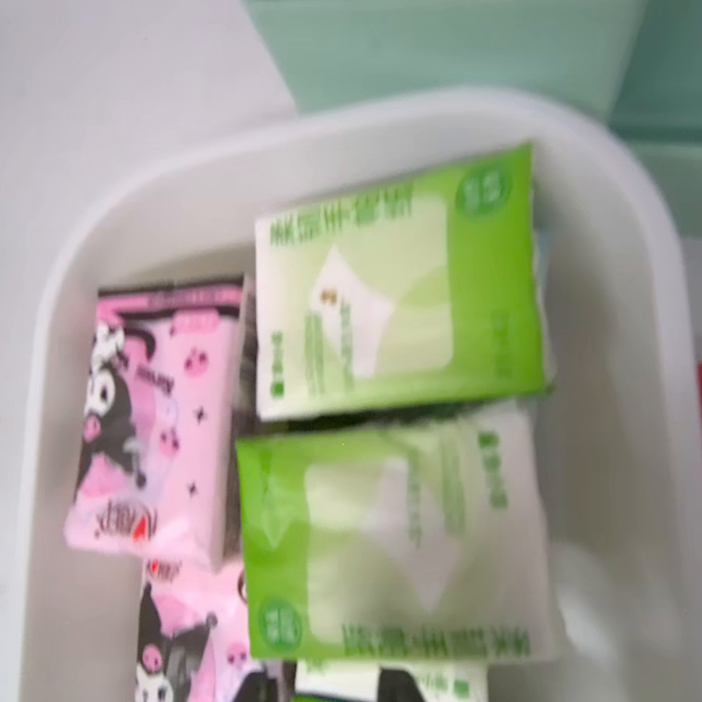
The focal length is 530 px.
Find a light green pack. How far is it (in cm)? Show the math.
Pixel: (399, 304)
Endpoints: (258, 297), (534, 268)
Apparent size = √((534 - 258)² + (297 - 268)²) = 278 px
True size ≈ 6.5 cm
Distance from the camera = focal length · true size / apparent size = 530 · 6.5 / 278 = 12.4 cm
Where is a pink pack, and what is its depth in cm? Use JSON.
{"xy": [150, 495], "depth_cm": 14.0}
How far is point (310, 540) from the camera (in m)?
0.12
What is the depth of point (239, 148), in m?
0.14
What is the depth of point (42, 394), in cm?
15.1
